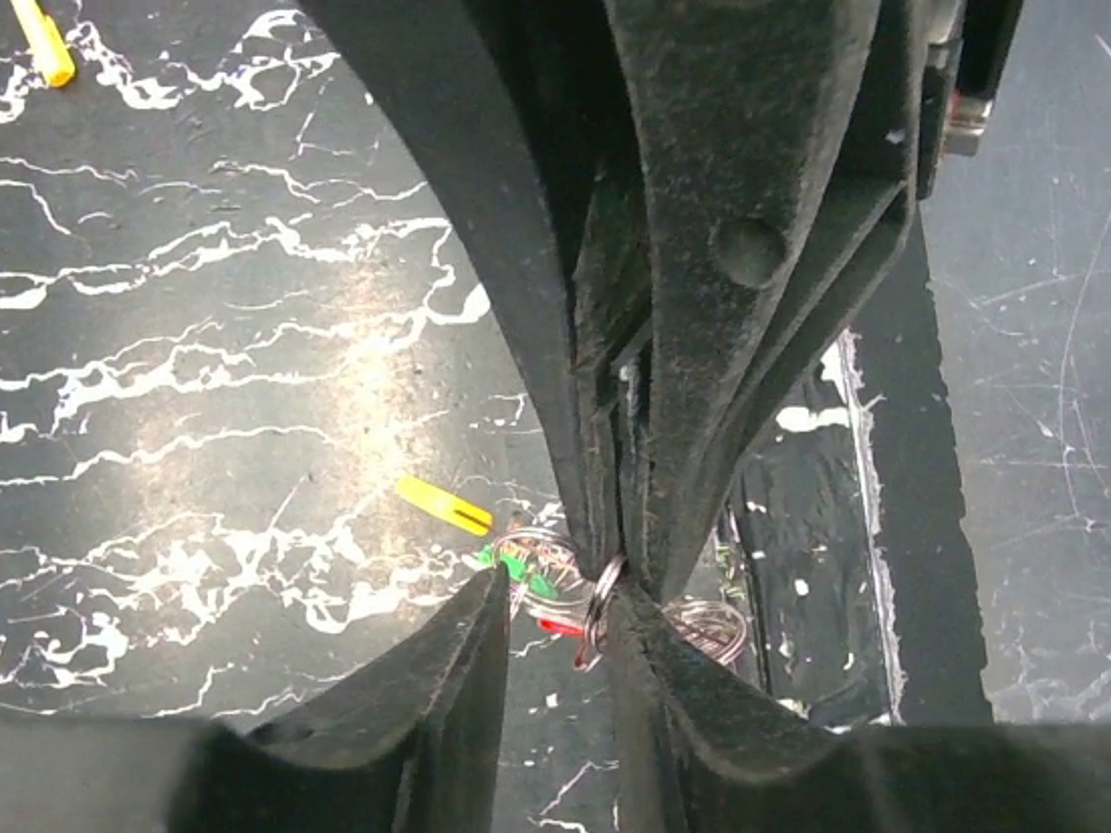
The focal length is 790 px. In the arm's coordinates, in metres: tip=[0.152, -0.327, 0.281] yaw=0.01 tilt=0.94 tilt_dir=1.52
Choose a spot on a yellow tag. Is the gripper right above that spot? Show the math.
Yellow tag: pixel (424, 495)
Spot straight below the gripper: (520, 557)
Gap right in the picture ≈ -0.050 m
Gap up in the picture ≈ 0.032 m
Picture right, in the arm's axes = (cos(yaw), sin(yaw)) = (cos(0.01), sin(0.01)) = (1.000, 0.010)
Picture up, in the arm's axes = (-sin(yaw), cos(yaw)) = (-0.010, 1.000)
Move = gap right * picture right + gap up * picture up = -0.050 * (1.000, 0.010) + 0.032 * (-0.010, 1.000) = (-0.050, 0.032) m
New position = tip + move = (0.152, -0.327) + (-0.050, 0.032) = (0.102, -0.295) m
Length of the move = sqrt((-0.050)^2 + 0.032^2) = 0.059 m
Lined up (within 0.02 m)? 0.059 >= 0.02, so no
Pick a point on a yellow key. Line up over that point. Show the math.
Yellow key: pixel (53, 59)
Spot straight below the gripper: (520, 557)
Gap right in the picture ≈ -0.239 m
Gap up in the picture ≈ 0.252 m
Picture right, in the arm's axes = (cos(yaw), sin(yaw)) = (cos(0.01), sin(0.01)) = (1.000, 0.010)
Picture up, in the arm's axes = (-sin(yaw), cos(yaw)) = (-0.010, 1.000)
Move = gap right * picture right + gap up * picture up = -0.239 * (1.000, 0.010) + 0.252 * (-0.010, 1.000) = (-0.242, 0.250) m
New position = tip + move = (0.152, -0.327) + (-0.242, 0.250) = (-0.090, -0.077) m
Length of the move = sqrt((-0.242)^2 + 0.250^2) = 0.348 m
Lined up before moving (within 0.02 m)? 0.348 >= 0.02, so no
